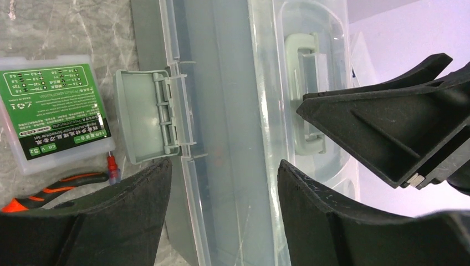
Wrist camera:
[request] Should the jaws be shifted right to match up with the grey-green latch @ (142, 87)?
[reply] no
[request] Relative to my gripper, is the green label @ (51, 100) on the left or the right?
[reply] left
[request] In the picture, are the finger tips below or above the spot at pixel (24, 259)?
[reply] above
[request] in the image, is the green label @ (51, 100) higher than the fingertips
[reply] yes
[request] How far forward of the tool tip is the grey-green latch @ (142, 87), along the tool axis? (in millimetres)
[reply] roughly 96 mm
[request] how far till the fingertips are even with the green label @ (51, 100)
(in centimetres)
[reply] roughly 9 cm
